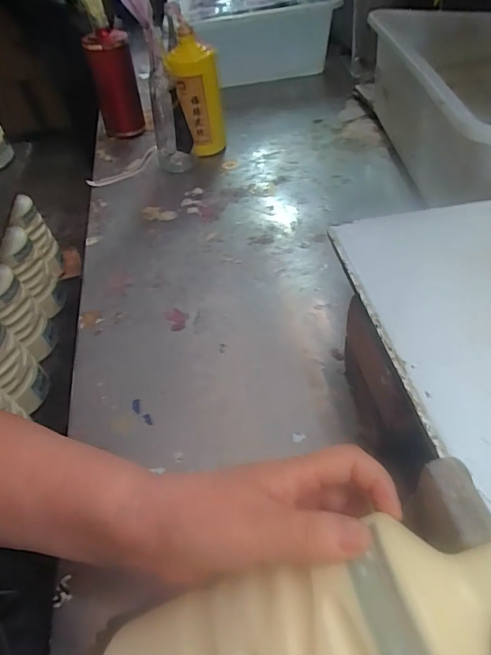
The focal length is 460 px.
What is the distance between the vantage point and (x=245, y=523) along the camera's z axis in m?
0.228

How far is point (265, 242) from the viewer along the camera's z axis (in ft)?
2.175

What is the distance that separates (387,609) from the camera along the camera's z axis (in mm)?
195

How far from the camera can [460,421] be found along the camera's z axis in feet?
0.996

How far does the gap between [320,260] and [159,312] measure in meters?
0.227

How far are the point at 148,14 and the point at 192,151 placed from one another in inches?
9.30

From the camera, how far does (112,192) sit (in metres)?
0.763

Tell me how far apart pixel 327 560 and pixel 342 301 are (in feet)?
1.252

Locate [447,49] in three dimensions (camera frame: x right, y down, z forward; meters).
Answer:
(0.337, -0.465, 0.772)

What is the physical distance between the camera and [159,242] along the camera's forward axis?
667 mm

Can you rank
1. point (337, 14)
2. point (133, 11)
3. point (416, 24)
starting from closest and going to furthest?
point (133, 11), point (416, 24), point (337, 14)

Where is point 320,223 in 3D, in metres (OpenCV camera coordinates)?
(0.111, -0.153, 0.680)

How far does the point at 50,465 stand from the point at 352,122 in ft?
2.746

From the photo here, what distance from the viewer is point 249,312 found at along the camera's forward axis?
1.844 ft

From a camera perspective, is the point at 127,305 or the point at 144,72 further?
the point at 144,72

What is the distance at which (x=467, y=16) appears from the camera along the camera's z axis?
2.407 ft

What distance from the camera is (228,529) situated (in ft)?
0.744

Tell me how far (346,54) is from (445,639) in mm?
1157

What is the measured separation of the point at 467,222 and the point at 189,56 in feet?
1.660

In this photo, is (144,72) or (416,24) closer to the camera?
(416,24)

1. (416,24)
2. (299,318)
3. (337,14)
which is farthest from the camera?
(337,14)

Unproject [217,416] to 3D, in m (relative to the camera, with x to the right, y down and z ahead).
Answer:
(-0.028, 0.090, 0.466)

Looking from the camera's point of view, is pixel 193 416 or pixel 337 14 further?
pixel 337 14
